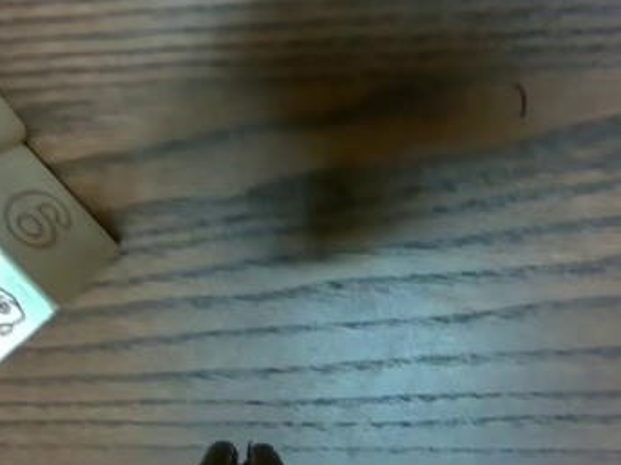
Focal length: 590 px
For point [95, 359] versus point [8, 299], closer to the camera is point [8, 299].
Point [37, 447] appears at a camera distance of 14.6 centimeters.
The depth of point [401, 462] is 13.4 centimeters.
Measured from the camera, point [194, 167] is 11.3 centimeters away.
Taking depth into account, point [95, 359] and point [401, 462] are 7.5 centimeters apart.
The distance between the lens and point [413, 113] is 10.6 centimeters.
Seen from the camera, point [410, 270] lies at a depth of 11.6 centimeters.
